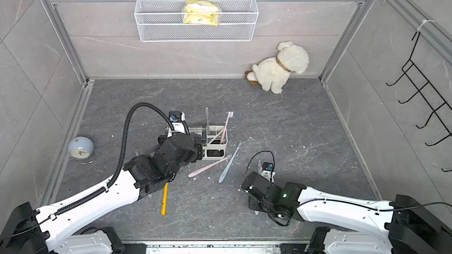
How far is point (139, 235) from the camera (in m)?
0.797
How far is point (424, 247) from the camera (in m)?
0.417
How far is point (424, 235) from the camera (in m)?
0.452
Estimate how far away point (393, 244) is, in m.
0.430
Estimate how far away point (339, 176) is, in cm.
92.0
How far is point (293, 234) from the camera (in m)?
0.797
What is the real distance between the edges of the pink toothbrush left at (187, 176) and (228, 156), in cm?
17.5
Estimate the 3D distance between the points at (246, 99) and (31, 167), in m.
0.892
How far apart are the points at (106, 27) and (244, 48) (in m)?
0.608
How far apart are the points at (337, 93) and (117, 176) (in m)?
1.103
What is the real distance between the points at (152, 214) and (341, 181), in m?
0.680
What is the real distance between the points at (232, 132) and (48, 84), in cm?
76.0
